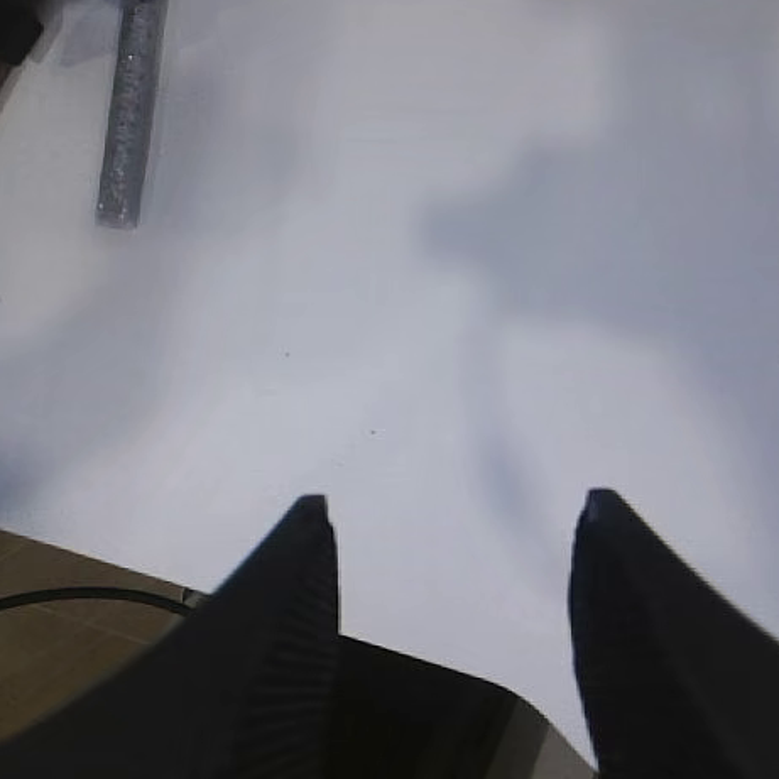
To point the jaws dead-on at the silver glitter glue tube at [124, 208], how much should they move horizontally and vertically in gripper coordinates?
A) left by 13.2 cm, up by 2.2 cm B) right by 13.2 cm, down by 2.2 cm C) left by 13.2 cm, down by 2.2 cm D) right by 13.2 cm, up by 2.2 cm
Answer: C
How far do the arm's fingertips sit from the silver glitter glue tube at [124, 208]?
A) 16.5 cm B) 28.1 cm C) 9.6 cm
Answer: B
